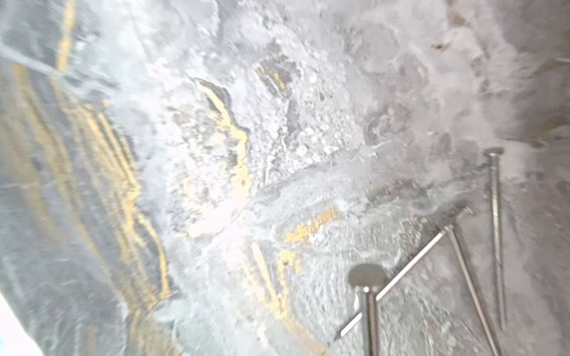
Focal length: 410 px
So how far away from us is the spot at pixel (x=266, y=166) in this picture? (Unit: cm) 15.1
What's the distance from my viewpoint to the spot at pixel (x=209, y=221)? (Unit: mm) 159
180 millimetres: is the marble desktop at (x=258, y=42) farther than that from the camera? No
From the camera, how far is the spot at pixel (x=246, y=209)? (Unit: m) 0.156
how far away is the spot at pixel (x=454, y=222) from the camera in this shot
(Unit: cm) 14.4
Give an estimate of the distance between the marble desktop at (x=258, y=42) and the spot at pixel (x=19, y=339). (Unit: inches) 5.5
